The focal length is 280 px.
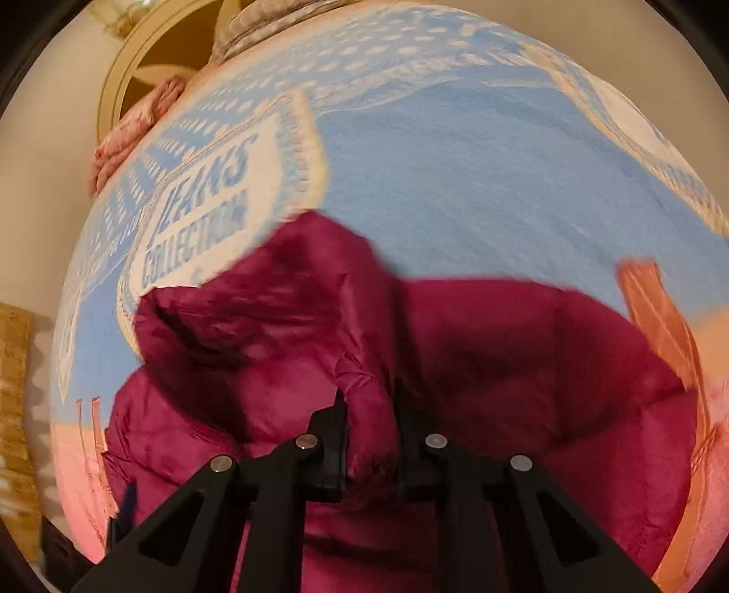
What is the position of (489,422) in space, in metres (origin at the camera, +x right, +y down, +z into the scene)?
(0.054, 0.049, 0.111)

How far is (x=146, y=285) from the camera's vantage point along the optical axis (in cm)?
25.3

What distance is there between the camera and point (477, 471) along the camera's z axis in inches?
2.38

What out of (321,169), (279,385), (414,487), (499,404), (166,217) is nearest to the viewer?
(414,487)

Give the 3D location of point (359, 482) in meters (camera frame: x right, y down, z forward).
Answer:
(-0.003, 0.051, 0.073)

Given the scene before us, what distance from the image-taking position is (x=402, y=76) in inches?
8.89

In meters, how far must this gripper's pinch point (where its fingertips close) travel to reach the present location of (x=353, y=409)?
0.044

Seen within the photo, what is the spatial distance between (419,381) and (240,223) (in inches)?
7.90

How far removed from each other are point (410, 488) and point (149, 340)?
0.192 metres

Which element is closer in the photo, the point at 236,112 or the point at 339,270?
the point at 339,270

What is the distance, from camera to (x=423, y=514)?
0.324 ft

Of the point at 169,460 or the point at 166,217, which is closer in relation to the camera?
the point at 169,460

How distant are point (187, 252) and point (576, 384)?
0.326 metres

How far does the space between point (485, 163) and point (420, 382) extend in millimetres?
152

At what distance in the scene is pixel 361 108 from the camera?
22.0 centimetres

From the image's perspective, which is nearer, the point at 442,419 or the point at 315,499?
the point at 315,499

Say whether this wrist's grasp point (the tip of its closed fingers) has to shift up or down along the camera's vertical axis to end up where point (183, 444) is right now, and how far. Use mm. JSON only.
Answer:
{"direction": "down", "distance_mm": 56}

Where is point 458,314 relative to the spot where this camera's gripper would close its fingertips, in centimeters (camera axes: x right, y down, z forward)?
(4.2, -3.6, 0.0)

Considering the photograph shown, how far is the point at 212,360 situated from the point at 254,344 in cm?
3.8

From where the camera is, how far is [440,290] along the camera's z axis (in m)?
0.138

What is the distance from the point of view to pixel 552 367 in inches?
4.31

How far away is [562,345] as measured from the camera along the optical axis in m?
0.110

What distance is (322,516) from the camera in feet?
0.361

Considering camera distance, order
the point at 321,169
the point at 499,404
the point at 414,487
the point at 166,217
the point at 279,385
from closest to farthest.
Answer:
the point at 414,487
the point at 499,404
the point at 279,385
the point at 321,169
the point at 166,217

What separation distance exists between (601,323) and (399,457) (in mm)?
115

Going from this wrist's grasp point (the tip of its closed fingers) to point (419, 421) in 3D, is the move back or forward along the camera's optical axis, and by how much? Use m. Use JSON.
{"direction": "back", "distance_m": 0.046}

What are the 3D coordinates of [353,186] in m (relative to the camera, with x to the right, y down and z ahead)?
(-0.010, -0.093, 0.190)
